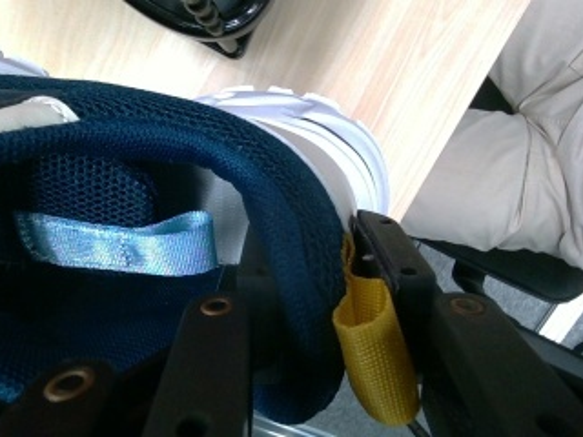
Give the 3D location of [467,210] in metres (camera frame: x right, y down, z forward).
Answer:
(0.236, -0.011, 0.535)

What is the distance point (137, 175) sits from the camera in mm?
92

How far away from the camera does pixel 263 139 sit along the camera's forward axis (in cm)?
8.8

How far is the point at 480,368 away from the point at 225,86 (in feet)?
1.330

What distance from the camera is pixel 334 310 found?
0.259 feet

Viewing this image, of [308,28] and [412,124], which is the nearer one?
[308,28]

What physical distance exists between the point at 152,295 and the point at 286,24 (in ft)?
1.186

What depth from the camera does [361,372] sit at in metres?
0.072

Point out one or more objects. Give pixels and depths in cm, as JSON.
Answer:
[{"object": "light-blue strap", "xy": [121, 243], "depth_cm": 10.1}, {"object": "navy collar", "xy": [297, 246], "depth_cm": 8.2}]

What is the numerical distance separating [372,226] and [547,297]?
753 millimetres

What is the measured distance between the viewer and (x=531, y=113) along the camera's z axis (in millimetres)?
555

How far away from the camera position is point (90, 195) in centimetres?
9.3

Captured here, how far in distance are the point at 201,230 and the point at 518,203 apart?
52.4 cm

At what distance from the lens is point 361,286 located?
8.3 cm

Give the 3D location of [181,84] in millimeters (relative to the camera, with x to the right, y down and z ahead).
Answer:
(-116, -141, 413)

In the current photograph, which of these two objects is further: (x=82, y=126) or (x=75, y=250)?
(x=75, y=250)

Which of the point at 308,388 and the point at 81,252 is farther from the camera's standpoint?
the point at 81,252

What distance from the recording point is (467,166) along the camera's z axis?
1.728 feet
